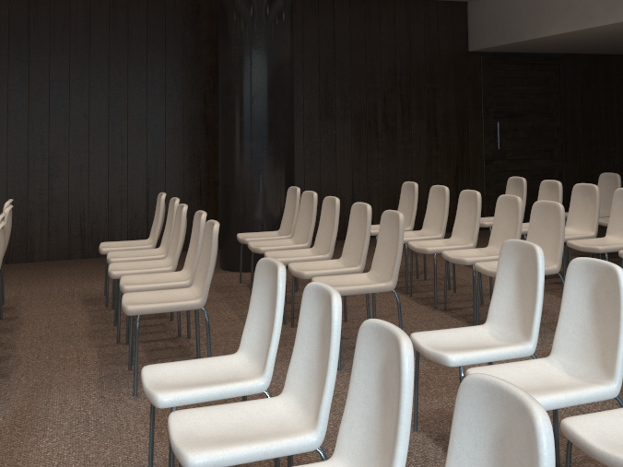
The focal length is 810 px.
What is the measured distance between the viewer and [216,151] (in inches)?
390

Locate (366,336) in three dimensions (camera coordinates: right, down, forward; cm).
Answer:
(16, 30, 246)

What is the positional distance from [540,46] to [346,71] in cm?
257

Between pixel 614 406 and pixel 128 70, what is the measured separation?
6971mm

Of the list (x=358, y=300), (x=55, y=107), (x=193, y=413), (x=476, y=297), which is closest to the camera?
(x=193, y=413)

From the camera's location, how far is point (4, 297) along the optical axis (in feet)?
23.8

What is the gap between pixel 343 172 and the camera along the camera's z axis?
1043 cm

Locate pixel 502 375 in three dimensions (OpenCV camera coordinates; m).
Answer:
(0.76, 0.55, 3.32)

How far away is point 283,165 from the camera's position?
8419 mm

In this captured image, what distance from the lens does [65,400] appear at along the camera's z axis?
4.74 meters

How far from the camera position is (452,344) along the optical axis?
3.83 metres

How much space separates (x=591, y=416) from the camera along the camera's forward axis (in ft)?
9.21

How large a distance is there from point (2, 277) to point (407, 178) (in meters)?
5.31

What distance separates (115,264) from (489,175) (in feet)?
20.7

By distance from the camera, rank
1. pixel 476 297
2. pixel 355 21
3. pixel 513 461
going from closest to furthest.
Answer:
pixel 513 461 < pixel 476 297 < pixel 355 21

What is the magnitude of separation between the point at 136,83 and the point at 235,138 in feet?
6.39

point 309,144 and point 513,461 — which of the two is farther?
point 309,144

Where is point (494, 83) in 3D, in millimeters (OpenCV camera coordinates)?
(2541, -2054, 10953)

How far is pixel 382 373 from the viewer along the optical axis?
2.41 meters

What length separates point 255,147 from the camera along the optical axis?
326 inches

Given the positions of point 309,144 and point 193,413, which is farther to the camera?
point 309,144

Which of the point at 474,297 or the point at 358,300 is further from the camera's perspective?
the point at 358,300

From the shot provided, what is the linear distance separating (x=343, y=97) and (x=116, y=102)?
9.20 ft
